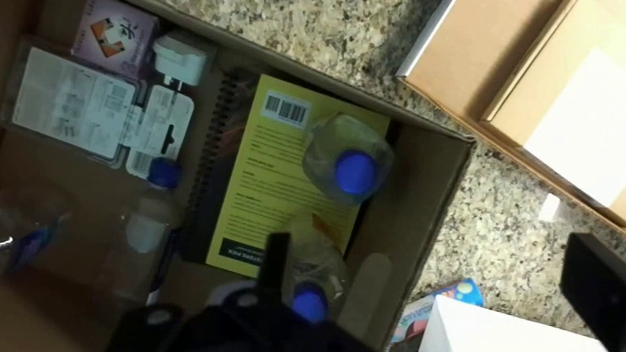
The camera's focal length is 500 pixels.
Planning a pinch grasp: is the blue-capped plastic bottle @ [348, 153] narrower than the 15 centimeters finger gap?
Yes
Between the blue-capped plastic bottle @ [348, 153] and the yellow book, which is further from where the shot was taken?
The yellow book
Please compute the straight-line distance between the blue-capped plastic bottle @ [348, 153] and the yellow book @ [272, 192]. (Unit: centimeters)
19.7 centimeters
